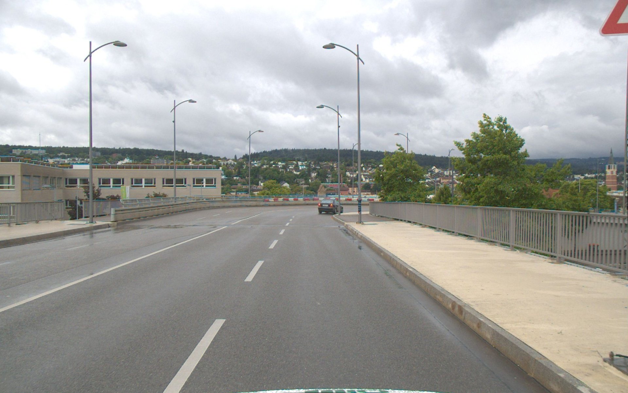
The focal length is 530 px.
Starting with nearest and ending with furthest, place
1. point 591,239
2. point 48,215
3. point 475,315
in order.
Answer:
point 475,315, point 591,239, point 48,215

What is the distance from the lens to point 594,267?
951 cm

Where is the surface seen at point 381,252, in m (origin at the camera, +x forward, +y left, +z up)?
(14.16, -1.68, -1.52)

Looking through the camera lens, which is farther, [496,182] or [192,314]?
[496,182]

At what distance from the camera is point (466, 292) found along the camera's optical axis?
7517 millimetres

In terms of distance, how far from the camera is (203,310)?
22.9ft

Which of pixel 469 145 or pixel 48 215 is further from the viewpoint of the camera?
pixel 469 145

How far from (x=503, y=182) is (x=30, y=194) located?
58.0 meters

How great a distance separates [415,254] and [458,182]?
19.1m

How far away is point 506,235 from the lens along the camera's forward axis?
13.6m

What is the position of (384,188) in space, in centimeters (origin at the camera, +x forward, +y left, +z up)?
(3895, -480, 31)

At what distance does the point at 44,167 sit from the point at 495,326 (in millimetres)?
77358

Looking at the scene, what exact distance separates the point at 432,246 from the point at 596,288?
254 inches

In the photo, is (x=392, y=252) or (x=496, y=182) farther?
(x=496, y=182)

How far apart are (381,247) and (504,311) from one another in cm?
807

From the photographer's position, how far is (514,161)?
27.5 meters

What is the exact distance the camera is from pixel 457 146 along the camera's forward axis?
30227 millimetres

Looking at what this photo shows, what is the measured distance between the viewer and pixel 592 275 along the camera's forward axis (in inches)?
343

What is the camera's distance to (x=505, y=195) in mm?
30189

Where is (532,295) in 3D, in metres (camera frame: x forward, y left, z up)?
(7.09, -2.86, -1.30)

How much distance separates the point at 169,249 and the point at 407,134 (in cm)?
4938

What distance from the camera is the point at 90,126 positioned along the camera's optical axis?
2608 centimetres

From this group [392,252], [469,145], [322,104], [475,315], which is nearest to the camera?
[475,315]
